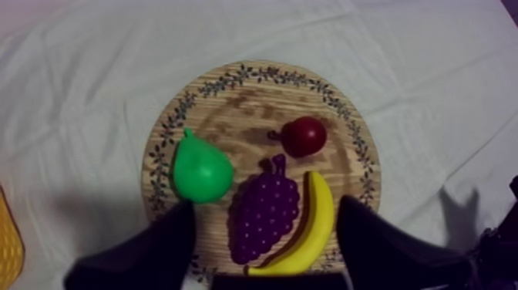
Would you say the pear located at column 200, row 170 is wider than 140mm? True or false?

false

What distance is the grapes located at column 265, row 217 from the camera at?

about 329mm

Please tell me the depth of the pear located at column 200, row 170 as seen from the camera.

about 316mm

